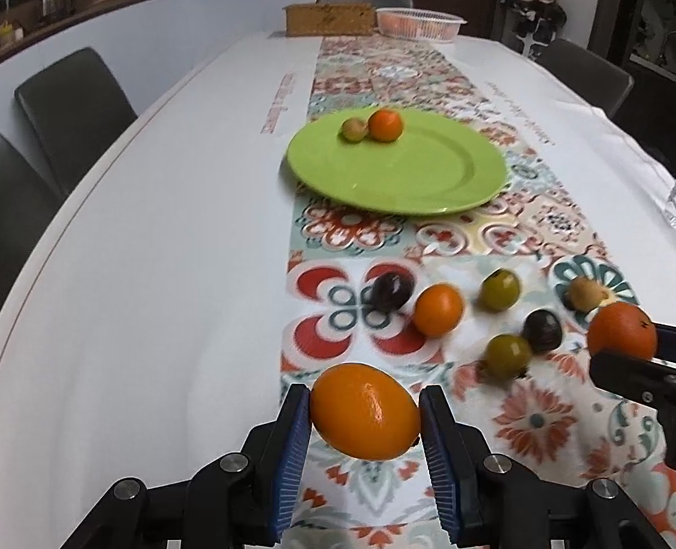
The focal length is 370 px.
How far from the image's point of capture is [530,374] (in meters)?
0.20

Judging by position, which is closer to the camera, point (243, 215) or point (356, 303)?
point (356, 303)

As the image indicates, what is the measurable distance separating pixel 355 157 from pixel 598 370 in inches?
11.89

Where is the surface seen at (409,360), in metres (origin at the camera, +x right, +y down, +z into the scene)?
(0.042, 0.051, 0.214)

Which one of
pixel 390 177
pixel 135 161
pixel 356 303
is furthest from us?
pixel 135 161

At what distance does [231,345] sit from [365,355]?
8.5cm

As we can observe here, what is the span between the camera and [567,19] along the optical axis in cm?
144.6

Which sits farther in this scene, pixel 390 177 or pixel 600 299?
pixel 390 177

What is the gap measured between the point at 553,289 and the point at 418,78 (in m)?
0.51

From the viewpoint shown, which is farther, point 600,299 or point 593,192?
point 593,192

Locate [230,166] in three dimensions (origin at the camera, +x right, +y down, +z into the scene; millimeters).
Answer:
(-117, -118, 377)

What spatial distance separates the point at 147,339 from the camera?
0.23 metres

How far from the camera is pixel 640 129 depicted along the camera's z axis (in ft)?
5.31

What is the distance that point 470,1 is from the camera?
1822 millimetres

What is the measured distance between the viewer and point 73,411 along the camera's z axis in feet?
0.62

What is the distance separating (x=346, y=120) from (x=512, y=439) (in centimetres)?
34.4

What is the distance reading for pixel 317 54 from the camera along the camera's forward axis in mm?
727

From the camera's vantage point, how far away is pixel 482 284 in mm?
234

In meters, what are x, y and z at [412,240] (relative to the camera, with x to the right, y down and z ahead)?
(0.058, -0.027, 0.286)

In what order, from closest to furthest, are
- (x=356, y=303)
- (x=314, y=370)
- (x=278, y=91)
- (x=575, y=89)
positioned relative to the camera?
1. (x=314, y=370)
2. (x=356, y=303)
3. (x=278, y=91)
4. (x=575, y=89)

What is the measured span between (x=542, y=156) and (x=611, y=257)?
7.24 inches

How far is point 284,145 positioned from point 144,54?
4.387 feet

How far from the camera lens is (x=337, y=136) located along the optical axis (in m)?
0.39
